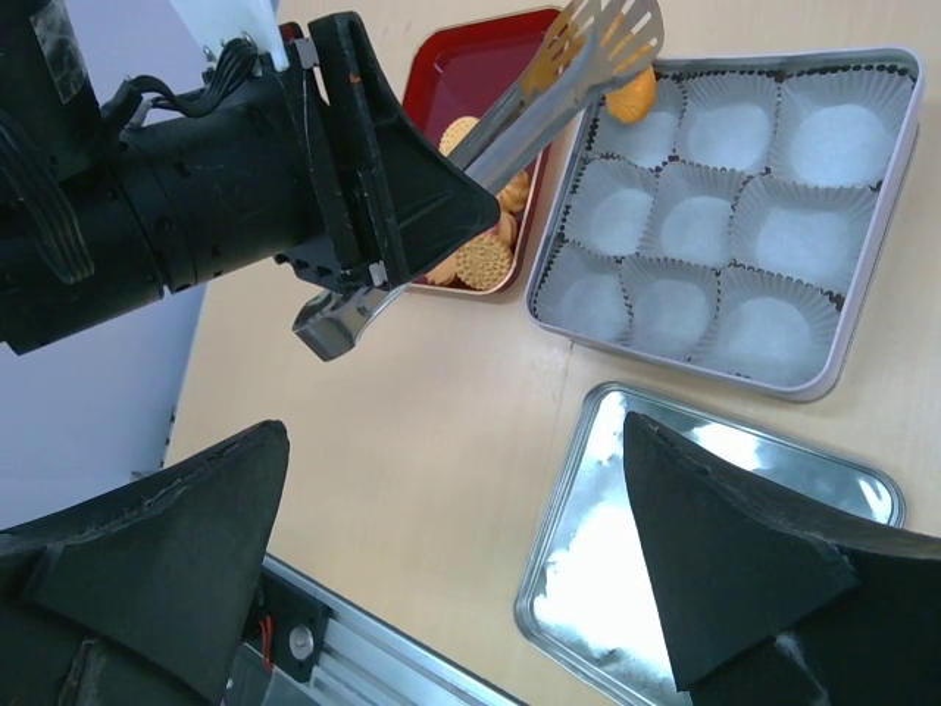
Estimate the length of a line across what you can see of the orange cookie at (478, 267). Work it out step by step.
Real size ≈ 4.2 cm
Opposite edges: (464, 282), (502, 243)
Apparent size = √((502 − 464)² + (282 − 243)²) = 54 px
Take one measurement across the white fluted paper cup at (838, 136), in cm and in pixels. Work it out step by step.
Real size ≈ 6.1 cm
Opposite edges: (830, 185), (851, 69)
Apparent size = √((851 − 830)² + (185 − 69)²) = 118 px
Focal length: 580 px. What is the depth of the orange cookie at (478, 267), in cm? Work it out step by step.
Depth = focal length × real size ÷ apparent size = 580 × 4.2 ÷ 54 = 45.1 cm
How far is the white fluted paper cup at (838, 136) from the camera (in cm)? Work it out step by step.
Depth = focal length × real size ÷ apparent size = 580 × 6.1 ÷ 118 = 30.0 cm
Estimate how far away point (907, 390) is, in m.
0.305
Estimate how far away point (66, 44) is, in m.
0.139
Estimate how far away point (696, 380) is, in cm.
36.8
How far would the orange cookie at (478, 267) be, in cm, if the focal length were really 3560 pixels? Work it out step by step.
Depth = focal length × real size ÷ apparent size = 3560 × 4.2 ÷ 54 = 276.9 cm
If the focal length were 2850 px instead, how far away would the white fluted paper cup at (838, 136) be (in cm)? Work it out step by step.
Depth = focal length × real size ÷ apparent size = 2850 × 6.1 ÷ 118 = 147.3 cm
